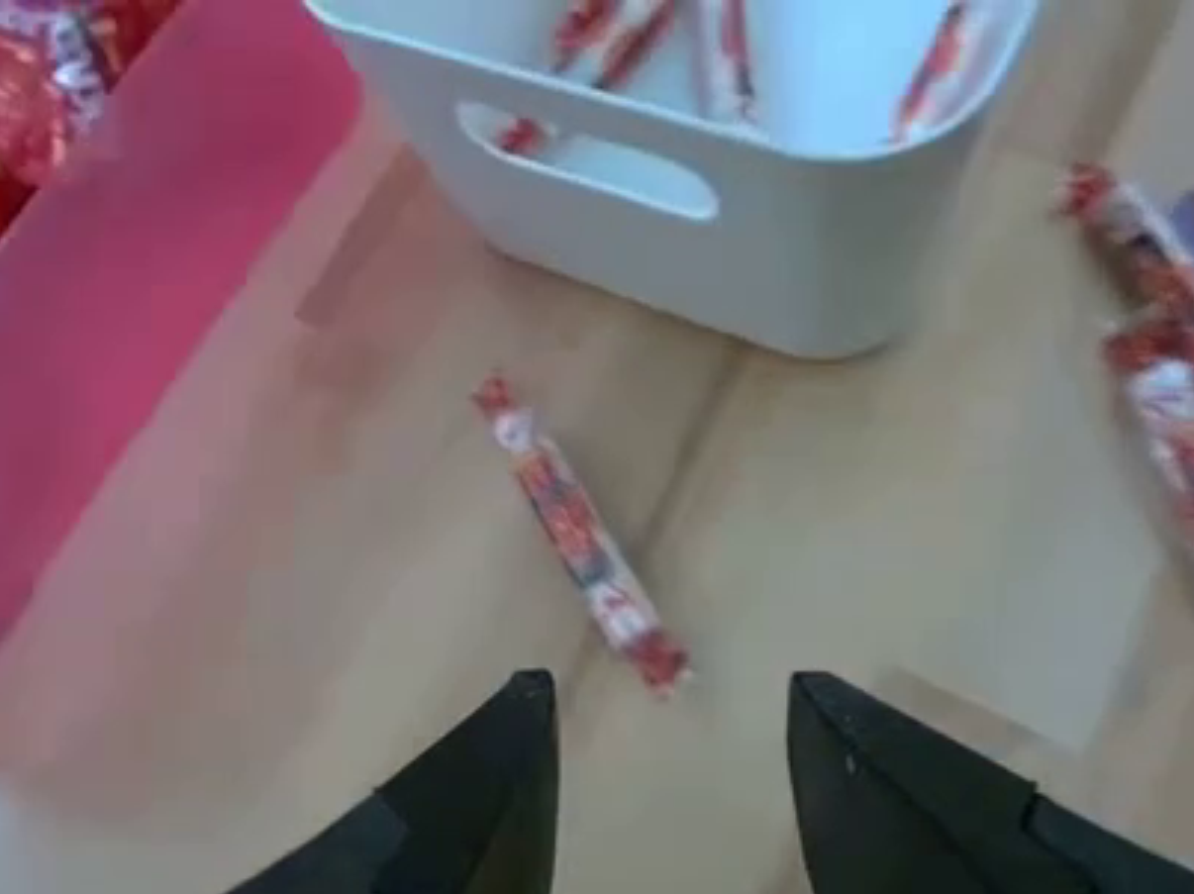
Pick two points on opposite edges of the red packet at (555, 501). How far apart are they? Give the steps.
Actual span ≈ 8.7 cm
Opposite edges: (483, 383), (670, 686)
Span in the image = √((670 - 483)² + (686 - 383)²) = 356 px
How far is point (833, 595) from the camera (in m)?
0.208
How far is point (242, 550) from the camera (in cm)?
24.3
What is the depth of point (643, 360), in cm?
23.5
